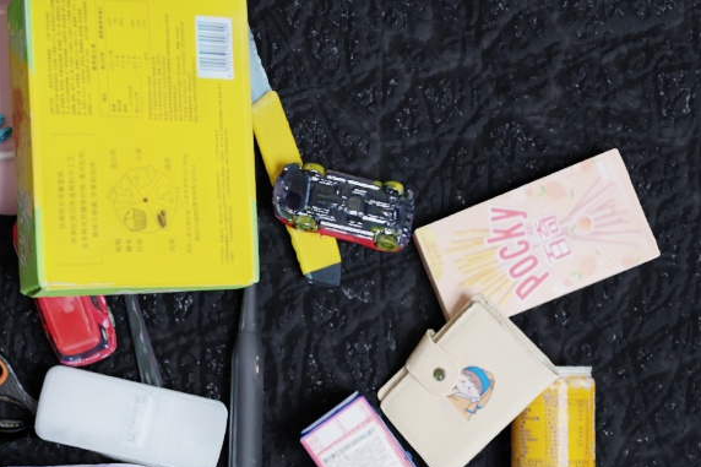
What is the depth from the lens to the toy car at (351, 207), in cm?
81.0
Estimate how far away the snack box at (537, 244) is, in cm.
81.4
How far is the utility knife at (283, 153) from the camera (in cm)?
82.8
